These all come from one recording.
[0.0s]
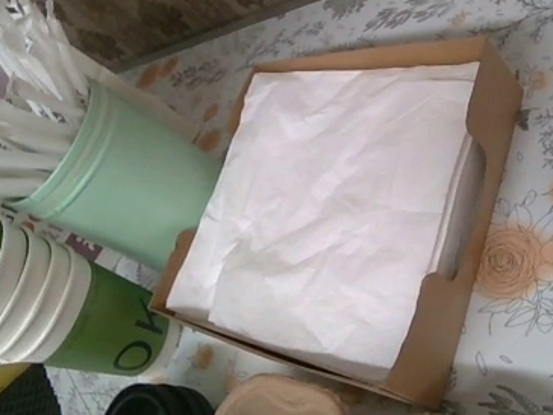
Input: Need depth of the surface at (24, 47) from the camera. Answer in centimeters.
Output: 35.7
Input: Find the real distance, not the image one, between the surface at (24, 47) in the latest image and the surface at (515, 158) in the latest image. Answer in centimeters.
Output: 30.1
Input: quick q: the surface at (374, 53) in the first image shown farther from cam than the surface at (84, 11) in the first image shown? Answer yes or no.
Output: No.
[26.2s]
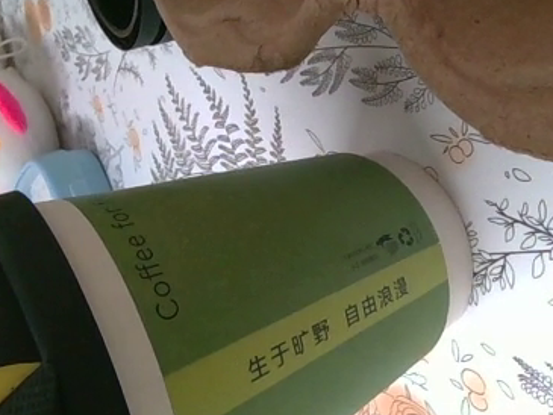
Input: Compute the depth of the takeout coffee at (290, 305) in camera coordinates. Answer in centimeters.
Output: 12.2
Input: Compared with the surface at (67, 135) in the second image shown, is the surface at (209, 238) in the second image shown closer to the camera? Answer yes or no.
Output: Yes.
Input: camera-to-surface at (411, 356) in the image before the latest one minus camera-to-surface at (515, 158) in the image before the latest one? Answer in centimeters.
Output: -5.6
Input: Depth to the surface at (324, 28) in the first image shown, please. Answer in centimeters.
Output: 53.7
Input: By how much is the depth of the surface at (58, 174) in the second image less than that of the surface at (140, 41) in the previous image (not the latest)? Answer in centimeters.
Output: 38.5
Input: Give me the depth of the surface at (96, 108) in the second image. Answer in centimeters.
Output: 40.6
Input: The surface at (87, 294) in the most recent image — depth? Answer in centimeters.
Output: 10.6
